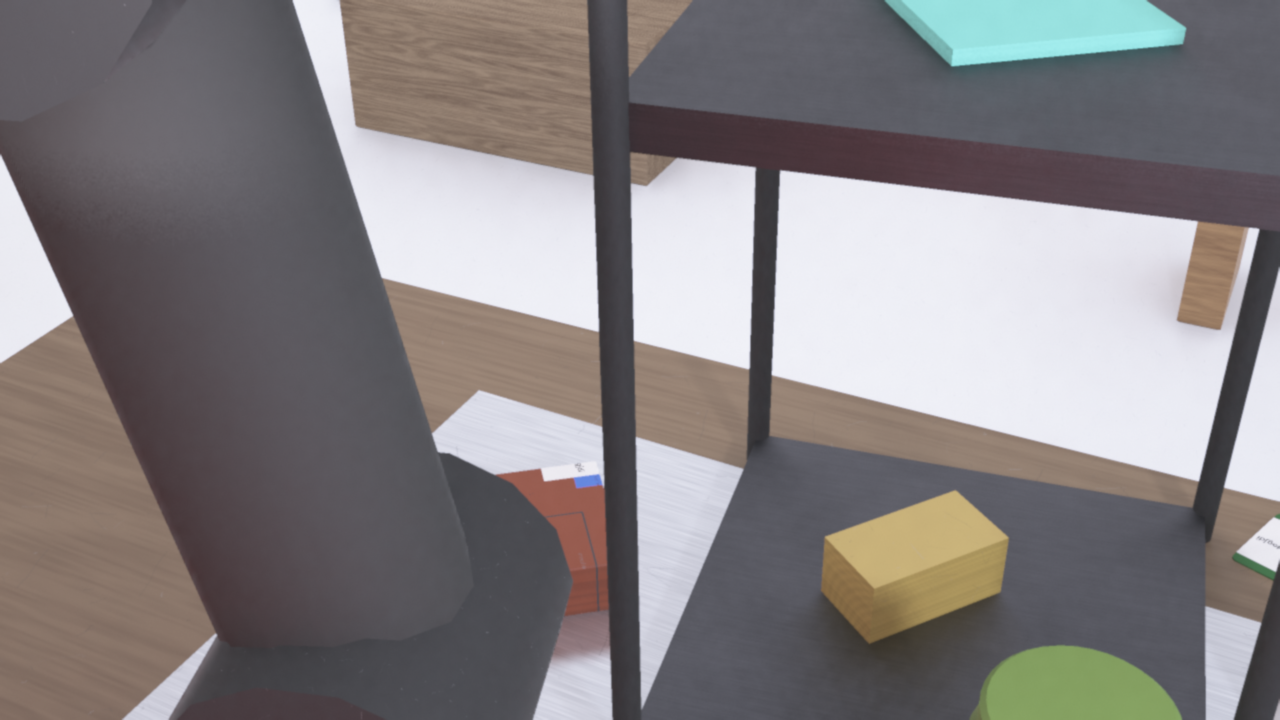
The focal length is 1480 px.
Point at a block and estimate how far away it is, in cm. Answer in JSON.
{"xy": [913, 565], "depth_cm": 69.3}
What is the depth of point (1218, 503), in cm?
77.0
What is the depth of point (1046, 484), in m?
0.798
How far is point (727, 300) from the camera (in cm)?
228.0
